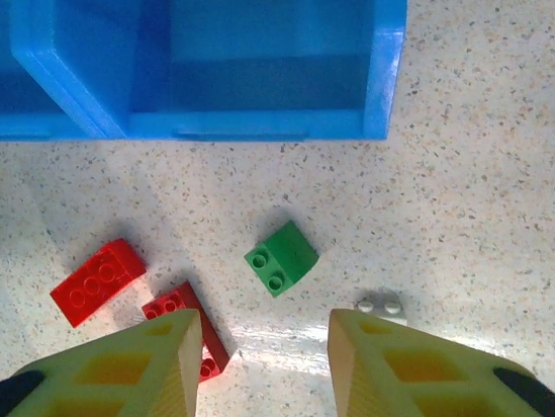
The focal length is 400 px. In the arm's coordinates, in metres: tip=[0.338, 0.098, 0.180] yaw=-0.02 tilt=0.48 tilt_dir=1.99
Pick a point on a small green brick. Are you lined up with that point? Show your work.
Small green brick: pixel (282, 258)
Going straight down, the gripper lands at: (319, 226)
Offset right in the image ≈ -0.021 m
Offset up in the image ≈ -0.015 m
Image right, in the arm's axes = (cos(yaw), sin(yaw)) = (cos(-0.02), sin(-0.02)) = (1.000, -0.020)
Image up, in the arm's axes = (-sin(yaw), cos(yaw)) = (0.020, 1.000)
Move = offset right · image right + offset up · image up = -0.021 · (1.000, -0.020) + (-0.015) · (0.020, 1.000) = (-0.021, -0.015) m
New position = tip + move = (0.338, 0.098) + (-0.021, -0.015) = (0.317, 0.083) m
Distance to move = √((-0.021)² + (-0.015)²) = 0.026 m
Lined up (within 0.02 m)? 0.026 ≥ 0.02, so no
